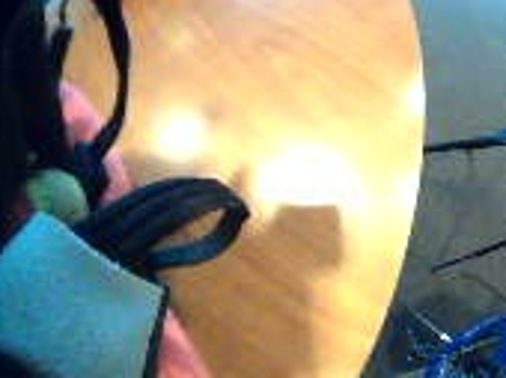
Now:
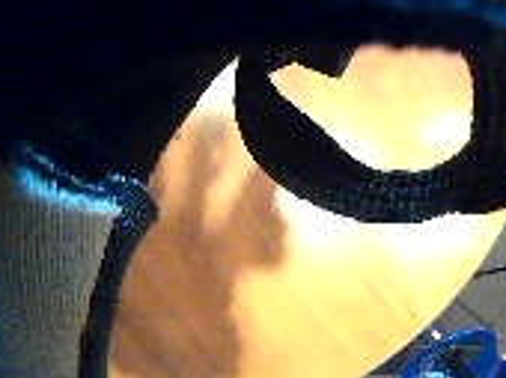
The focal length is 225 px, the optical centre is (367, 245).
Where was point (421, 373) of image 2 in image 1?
[437, 377]
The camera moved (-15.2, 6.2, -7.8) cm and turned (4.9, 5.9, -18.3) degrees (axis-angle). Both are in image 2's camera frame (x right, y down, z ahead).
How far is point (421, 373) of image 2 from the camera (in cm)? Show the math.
Same point in image 1: (437, 377)
Lens distortion: too large to triangulate
Estimated depth: about 60.4 cm
